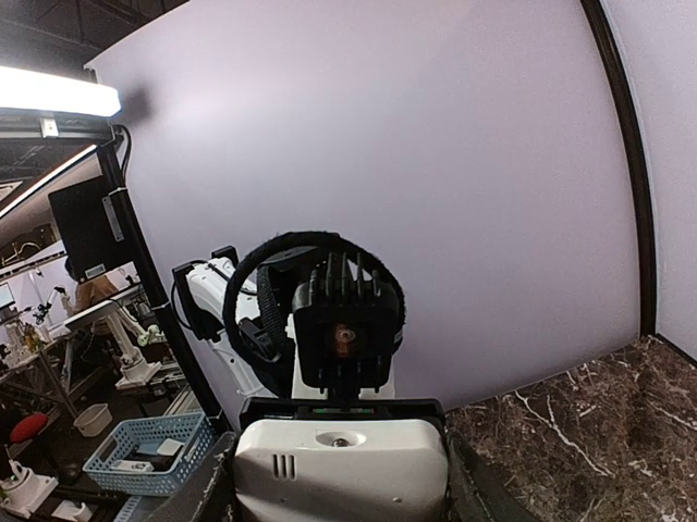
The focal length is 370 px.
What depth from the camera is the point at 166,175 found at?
0.65m

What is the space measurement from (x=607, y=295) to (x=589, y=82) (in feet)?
1.46

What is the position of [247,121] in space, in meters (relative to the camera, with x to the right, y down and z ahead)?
(-0.161, -0.251, 0.618)

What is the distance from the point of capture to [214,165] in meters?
0.64

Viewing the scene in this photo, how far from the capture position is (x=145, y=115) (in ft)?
2.05

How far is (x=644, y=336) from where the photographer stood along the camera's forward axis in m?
0.62

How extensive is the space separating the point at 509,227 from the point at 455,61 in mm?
317

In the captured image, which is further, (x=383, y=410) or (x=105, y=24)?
(x=105, y=24)

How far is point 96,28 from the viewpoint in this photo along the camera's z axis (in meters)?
1.84

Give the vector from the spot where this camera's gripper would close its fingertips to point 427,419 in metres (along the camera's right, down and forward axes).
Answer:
(0.042, 0.022, 0.068)

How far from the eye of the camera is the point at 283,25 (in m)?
0.57

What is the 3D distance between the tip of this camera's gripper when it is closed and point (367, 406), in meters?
0.08

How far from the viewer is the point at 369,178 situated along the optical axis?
63.2 centimetres

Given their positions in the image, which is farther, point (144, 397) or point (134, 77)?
point (144, 397)

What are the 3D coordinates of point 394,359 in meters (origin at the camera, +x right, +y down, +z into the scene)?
(0.111, 0.192, 0.713)

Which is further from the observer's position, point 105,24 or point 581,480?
point 105,24

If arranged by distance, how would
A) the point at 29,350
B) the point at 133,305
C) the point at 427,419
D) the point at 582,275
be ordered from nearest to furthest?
1. the point at 427,419
2. the point at 582,275
3. the point at 133,305
4. the point at 29,350

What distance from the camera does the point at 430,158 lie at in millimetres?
617

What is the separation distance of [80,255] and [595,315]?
1160mm

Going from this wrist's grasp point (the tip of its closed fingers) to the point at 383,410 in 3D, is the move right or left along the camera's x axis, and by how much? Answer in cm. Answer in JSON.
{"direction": "right", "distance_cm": 2.1}

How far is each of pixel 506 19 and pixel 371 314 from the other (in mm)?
691

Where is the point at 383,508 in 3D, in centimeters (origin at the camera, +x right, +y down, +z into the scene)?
(1.1, 6.1, 7.8)

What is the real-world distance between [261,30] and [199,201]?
0.34 m

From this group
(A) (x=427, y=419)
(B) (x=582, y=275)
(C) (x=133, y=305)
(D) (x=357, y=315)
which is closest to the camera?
(D) (x=357, y=315)

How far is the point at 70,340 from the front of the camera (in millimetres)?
2880

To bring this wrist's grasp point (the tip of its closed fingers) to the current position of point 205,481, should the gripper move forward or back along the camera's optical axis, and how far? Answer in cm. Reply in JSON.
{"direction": "back", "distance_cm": 2.2}

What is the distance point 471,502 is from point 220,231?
0.67 m
